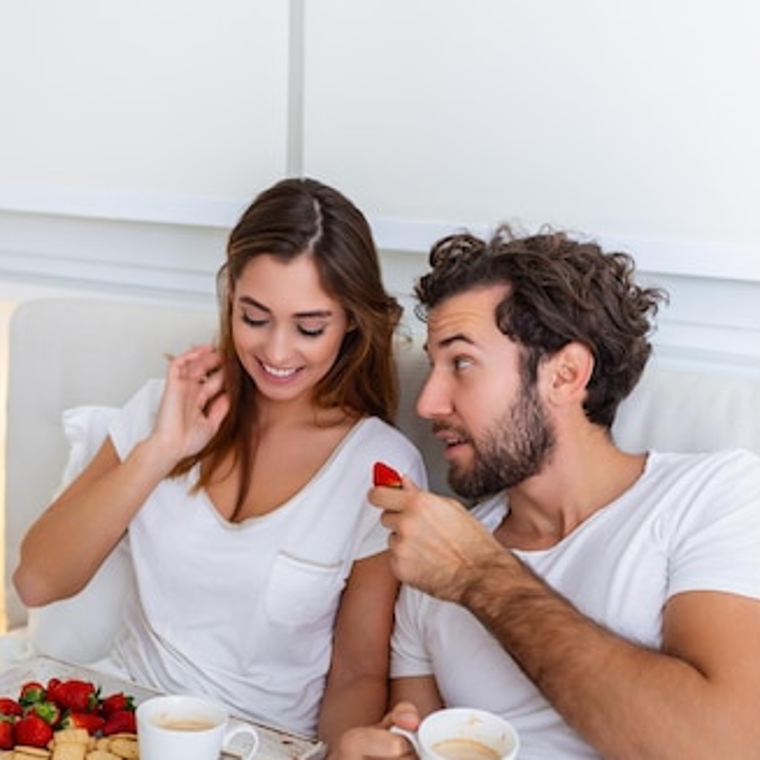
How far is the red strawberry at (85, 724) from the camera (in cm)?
147.3
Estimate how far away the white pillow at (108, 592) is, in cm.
195.6
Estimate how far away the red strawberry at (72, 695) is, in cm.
151.0
